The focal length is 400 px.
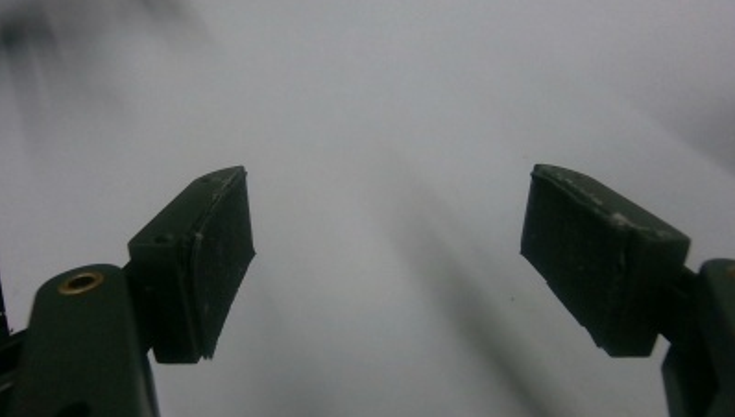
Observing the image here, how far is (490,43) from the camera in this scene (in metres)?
0.199

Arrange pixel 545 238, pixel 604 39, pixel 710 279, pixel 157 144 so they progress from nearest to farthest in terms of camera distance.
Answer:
pixel 710 279, pixel 545 238, pixel 604 39, pixel 157 144

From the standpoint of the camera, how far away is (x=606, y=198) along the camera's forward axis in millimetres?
82

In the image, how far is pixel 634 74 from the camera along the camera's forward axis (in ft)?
0.572

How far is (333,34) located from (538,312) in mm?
178

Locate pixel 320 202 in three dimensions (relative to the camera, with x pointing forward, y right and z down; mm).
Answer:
(180, -21, -3)

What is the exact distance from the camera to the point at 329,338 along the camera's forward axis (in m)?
0.153

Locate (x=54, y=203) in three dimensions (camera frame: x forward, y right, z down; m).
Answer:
(0.214, -0.171, -0.002)

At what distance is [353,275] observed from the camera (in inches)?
6.37

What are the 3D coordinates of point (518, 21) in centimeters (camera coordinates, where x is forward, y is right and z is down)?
(20.1, 7.6, -9.4)

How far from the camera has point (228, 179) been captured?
93 millimetres

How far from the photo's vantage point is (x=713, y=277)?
6.7cm

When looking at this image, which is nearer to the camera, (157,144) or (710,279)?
(710,279)

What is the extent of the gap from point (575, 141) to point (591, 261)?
104mm

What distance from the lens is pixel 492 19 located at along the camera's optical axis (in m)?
0.206

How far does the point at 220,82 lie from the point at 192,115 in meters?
0.026

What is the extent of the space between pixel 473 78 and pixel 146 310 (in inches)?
6.72

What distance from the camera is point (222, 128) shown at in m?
0.212

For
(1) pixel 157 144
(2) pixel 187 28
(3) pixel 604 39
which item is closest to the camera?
(3) pixel 604 39

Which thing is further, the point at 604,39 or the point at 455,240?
the point at 604,39

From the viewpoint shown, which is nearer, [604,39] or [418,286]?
[418,286]

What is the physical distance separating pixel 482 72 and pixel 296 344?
0.486ft

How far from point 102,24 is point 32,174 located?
0.125 metres
